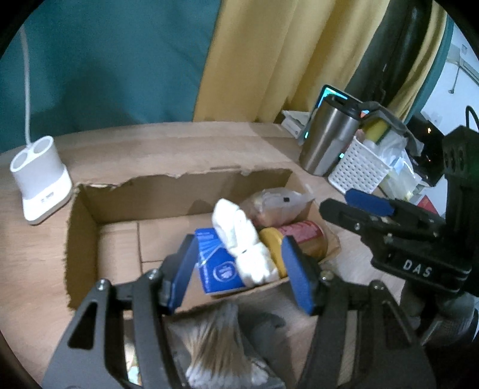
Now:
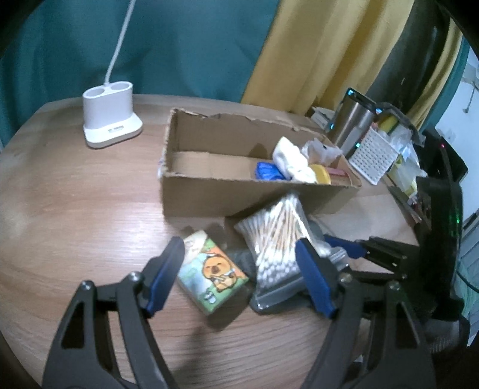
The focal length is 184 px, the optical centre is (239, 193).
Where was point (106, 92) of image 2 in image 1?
[29, 157]
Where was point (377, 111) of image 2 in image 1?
[363, 112]
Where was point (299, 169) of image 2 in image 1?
[244, 248]
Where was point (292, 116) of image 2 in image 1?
[257, 126]
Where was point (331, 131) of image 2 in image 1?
[306, 142]
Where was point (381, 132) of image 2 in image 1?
[368, 143]
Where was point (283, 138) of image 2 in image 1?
[221, 200]
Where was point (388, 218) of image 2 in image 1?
hidden
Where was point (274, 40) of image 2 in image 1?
[223, 38]
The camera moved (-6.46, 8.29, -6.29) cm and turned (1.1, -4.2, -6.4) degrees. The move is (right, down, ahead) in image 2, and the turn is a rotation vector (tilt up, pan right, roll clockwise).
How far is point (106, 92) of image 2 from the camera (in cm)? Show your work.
Match in image 1: (29, 157)
Lens distortion: too large to triangulate
Depth: about 20.1 cm
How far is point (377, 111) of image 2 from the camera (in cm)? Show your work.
Match in image 1: (363, 112)
Lens distortion: too large to triangulate
Depth: about 33.8 cm
